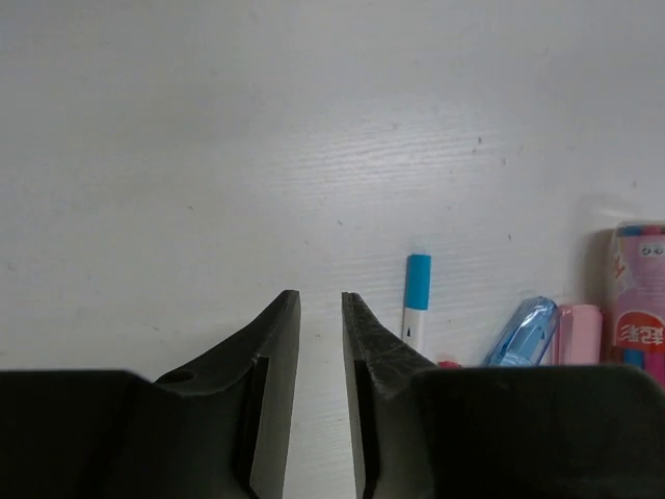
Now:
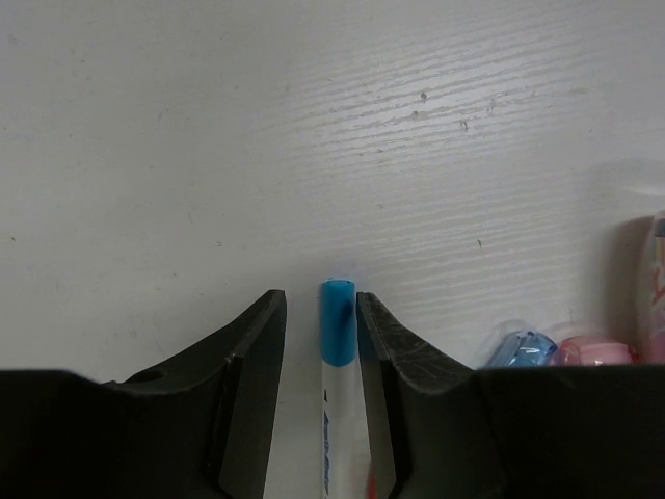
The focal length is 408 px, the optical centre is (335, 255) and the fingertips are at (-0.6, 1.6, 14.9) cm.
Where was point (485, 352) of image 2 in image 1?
[511, 310]
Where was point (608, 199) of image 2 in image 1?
[587, 216]
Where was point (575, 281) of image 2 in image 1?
[565, 267]
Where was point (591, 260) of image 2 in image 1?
[575, 254]
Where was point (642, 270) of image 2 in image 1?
[608, 260]
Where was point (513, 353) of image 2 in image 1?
[530, 311]
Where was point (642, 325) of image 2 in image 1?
[609, 293]
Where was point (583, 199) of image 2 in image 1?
[572, 215]
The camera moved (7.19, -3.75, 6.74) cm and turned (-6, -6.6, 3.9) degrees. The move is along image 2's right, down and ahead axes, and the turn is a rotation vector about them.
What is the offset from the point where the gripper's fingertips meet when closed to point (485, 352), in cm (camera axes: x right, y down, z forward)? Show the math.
Same point in image 1: (511, 310)
Lens distortion: small
With the camera's turn undone = (511, 310) rotated by (6, 6.6, -3.9) degrees = (570, 255)
Shift in y = 255 − 352 = -97 px
Pixels from centre = 255 − 255 = 0 px
Depth = (focal length × move down − pixels from centre × move ahead) / shift = (408 × (-3.75) − 0 × 6.74) / (-97) = (-1530 − 0) / (-97) = -1530 / (-97) = 15.8 cm
Right of the camera = (x − centre x) × depth / focal length = (485 − 335) × 15.8 / 408 = 5.8 cm
Down from the camera = (y − centre y) × depth / focal length = (352 − 255) × 15.8 / 408 = 3.8 cm
From the fingertips = (right, down, depth) − fingertips = (5.8, 3.8, 15.8) − (-0.6, 1.6, 14.9) = (6.4, 2.2, 0.9) cm
Between the fingers? no
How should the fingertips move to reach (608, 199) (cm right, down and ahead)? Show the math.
Same point in image 1: (587, 216)
Lens distortion: small
With the camera's turn undone = (587, 216) rotated by (6, 6.6, -3.9) degrees = (658, 146)
Shift in y = 146 − 199 = -53 px
Pixels from centre = 146 − 255 = -109 px
Depth = (focal length × move down − pixels from centre × move ahead) / shift = (408 × (-3.75) − (-109) × 6.74) / (-53) = (-1530 − (-734.66)) / (-53) = -795.34 / (-53) = 15.0 cm
Right of the camera ≈ 10.2 cm
Down from the camera ≈ -2.1 cm
From the fingertips = (right, down, depth) − fingertips = (10.2, -2.1, 15.0) − (-0.6, 1.6, 14.9) = (10.8, -3.7, 0.1) cm
Between the fingers? no
